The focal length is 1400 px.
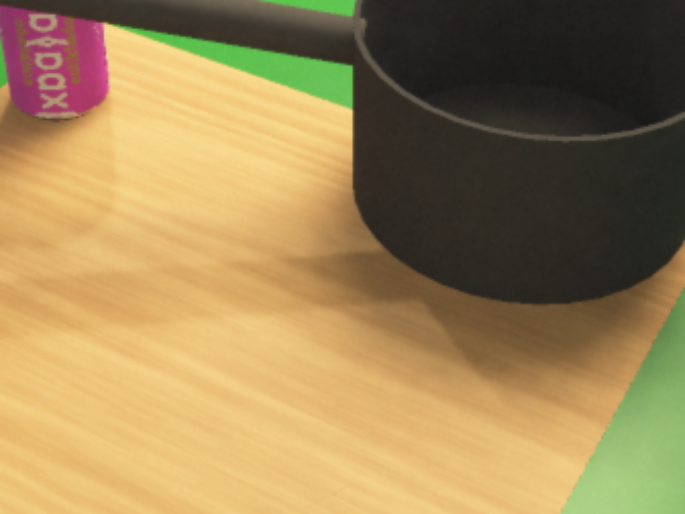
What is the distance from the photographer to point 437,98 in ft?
2.41

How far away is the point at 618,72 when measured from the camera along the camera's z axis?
717 mm

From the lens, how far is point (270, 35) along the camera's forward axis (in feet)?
2.03

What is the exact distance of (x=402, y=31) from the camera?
0.69 m

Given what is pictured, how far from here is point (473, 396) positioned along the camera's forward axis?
59.0cm

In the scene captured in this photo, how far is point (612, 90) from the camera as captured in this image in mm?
726

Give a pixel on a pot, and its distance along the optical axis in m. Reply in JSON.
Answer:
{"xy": [494, 64], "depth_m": 0.737}

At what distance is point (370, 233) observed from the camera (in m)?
0.66

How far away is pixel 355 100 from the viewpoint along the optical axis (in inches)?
25.04
